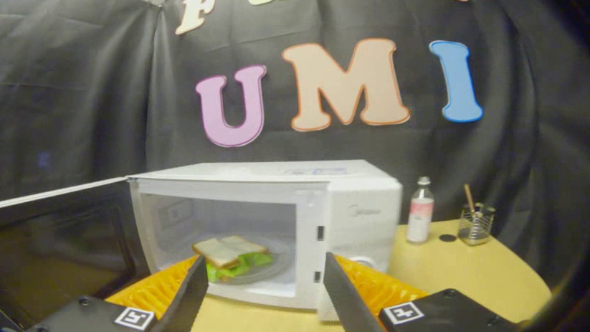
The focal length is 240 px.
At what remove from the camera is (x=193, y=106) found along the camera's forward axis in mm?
798

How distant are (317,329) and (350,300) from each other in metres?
0.252

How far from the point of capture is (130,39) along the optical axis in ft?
2.335

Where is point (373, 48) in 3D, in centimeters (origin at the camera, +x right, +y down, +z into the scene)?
(25.8, -41.0, 60.9)

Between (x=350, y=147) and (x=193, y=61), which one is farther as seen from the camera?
(x=193, y=61)

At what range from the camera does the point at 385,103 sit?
62.3cm

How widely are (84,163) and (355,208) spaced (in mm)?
905

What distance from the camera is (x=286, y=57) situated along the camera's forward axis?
0.684 m

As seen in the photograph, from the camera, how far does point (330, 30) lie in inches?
25.15

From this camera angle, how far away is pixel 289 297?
0.932ft

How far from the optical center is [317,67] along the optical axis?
0.661 metres

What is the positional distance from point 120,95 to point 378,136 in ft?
3.319

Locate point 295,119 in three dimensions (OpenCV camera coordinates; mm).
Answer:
(2, -162, 699)

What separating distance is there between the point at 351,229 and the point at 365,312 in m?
0.161

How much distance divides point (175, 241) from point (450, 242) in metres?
0.665

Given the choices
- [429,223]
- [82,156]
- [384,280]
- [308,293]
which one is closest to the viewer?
[384,280]

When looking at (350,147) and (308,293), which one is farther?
(350,147)

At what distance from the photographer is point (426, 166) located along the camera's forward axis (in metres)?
0.619

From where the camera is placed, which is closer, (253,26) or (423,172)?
(423,172)

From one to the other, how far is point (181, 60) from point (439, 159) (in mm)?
1058

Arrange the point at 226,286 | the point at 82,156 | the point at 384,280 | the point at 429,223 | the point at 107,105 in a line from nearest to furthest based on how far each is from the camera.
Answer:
the point at 384,280 → the point at 226,286 → the point at 429,223 → the point at 82,156 → the point at 107,105

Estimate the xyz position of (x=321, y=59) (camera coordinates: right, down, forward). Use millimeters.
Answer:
(93, -375, 654)

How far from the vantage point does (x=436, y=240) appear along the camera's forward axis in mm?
510
